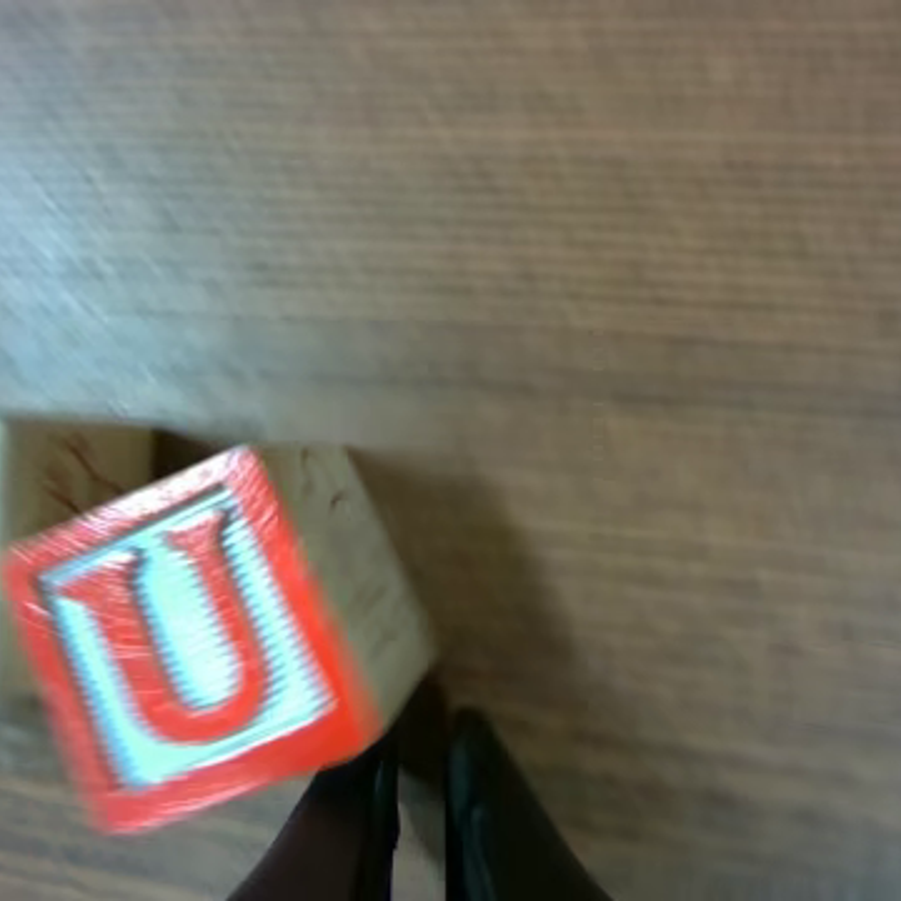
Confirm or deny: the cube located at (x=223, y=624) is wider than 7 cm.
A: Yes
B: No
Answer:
B: No
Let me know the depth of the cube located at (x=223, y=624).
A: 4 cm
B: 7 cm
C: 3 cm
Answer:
B: 7 cm
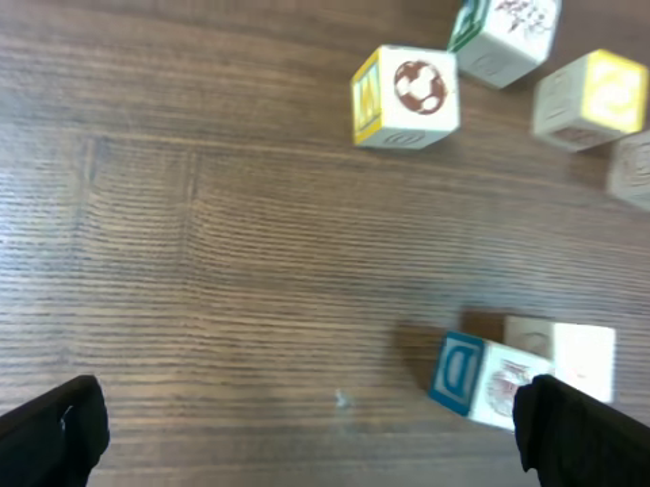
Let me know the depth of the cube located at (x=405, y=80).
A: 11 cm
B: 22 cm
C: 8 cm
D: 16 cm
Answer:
D: 16 cm
